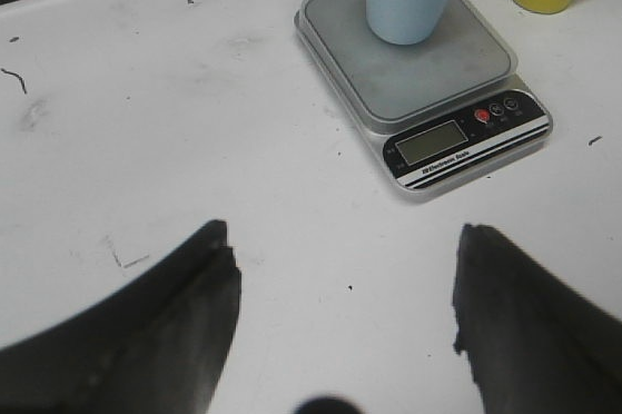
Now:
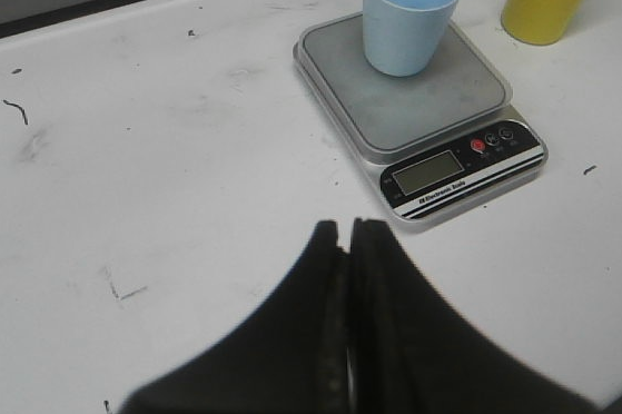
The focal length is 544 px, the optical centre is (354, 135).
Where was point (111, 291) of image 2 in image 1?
[114, 259]
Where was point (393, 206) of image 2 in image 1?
[396, 176]
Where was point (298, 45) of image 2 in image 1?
[300, 12]
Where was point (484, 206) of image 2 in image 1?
[488, 176]
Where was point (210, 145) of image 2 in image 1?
[211, 114]
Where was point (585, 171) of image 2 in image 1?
[591, 142]
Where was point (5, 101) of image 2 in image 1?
[3, 70]
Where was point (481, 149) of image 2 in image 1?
[485, 119]
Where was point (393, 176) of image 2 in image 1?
[396, 146]
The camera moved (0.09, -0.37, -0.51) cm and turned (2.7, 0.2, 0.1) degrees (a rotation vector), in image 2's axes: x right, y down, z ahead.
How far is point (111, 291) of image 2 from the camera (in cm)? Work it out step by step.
Match in image 1: (114, 259)
Lens distortion: small
With the camera's turn undone = (114, 259) rotated by (-2.7, -0.2, -0.1) degrees = (109, 287)
Shift in y = 287 - 291 = -4 px, too small to triangulate
Estimated depth ≈ 36.5 cm
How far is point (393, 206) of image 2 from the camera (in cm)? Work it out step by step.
Match in image 1: (396, 176)
Lens distortion: small
With the camera's turn undone = (396, 176) rotated by (-2.7, -0.2, -0.1) degrees = (394, 202)
Shift in y = 202 - 206 = -4 px, too small to triangulate
Estimated depth ≈ 39.7 cm
